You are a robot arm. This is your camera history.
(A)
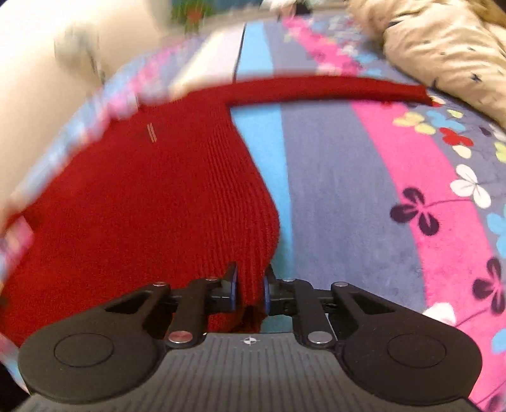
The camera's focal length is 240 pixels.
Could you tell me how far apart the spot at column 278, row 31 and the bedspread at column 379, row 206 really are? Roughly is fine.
~1033mm.

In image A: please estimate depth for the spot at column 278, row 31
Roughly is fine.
~851mm.

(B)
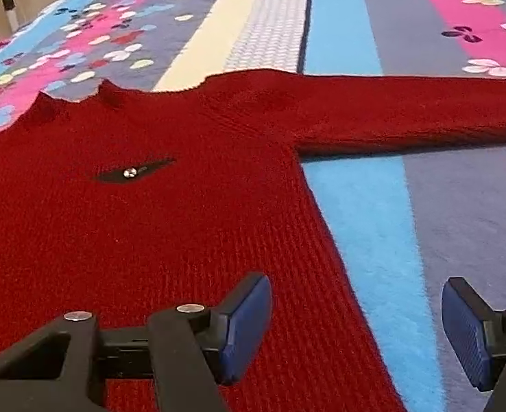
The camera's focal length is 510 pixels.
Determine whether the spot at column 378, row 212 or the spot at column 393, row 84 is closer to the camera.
The spot at column 378, row 212.

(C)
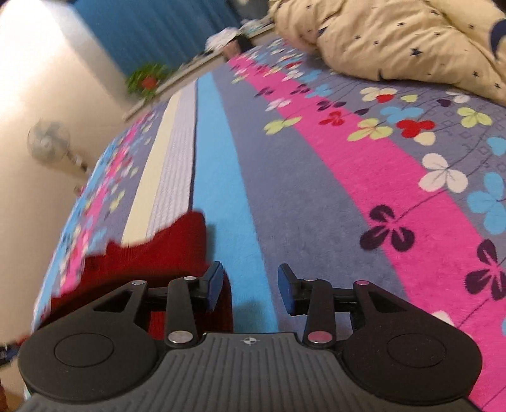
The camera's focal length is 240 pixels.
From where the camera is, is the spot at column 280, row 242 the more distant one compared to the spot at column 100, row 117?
No.

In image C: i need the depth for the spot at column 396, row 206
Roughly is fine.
~229mm.

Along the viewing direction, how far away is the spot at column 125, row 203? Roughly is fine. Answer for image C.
~597mm.

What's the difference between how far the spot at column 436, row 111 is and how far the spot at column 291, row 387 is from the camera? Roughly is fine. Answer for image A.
~273mm.

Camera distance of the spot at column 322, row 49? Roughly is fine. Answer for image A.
~581mm.

